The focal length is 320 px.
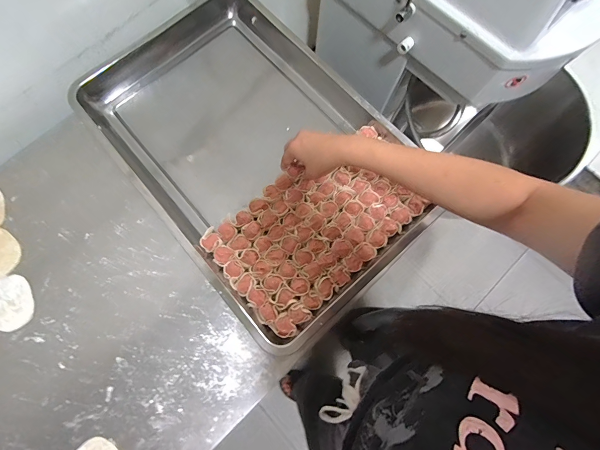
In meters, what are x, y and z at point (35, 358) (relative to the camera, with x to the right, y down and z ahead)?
(-0.404, 0.204, 0.471)

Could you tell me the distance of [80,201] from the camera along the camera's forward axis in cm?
52.8

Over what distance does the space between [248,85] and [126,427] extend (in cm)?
60.3

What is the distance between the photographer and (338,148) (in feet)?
1.375

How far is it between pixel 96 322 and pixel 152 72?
0.473 meters

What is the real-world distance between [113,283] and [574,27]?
940 mm

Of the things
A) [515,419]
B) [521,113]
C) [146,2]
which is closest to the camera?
[515,419]

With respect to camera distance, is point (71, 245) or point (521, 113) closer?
point (71, 245)

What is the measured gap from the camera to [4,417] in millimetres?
458

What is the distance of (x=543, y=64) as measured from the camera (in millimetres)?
541

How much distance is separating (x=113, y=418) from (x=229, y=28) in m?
0.718

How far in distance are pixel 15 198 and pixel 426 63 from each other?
829 mm

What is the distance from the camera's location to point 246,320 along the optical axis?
45.5 centimetres

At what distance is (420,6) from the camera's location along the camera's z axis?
1.893ft

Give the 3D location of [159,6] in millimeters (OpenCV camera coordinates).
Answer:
(-277, -430, 591)

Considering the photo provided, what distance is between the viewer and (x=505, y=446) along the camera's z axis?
0.178 m

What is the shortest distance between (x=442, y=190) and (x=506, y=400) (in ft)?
0.793

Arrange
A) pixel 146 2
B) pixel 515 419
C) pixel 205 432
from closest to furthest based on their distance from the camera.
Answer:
pixel 515 419
pixel 205 432
pixel 146 2

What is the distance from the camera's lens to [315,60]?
1.847 ft

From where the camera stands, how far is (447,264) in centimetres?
127.3

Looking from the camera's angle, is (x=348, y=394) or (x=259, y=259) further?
(x=259, y=259)

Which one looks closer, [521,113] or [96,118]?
[96,118]

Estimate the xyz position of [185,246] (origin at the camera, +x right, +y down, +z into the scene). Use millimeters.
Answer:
(-175, 33, 475)
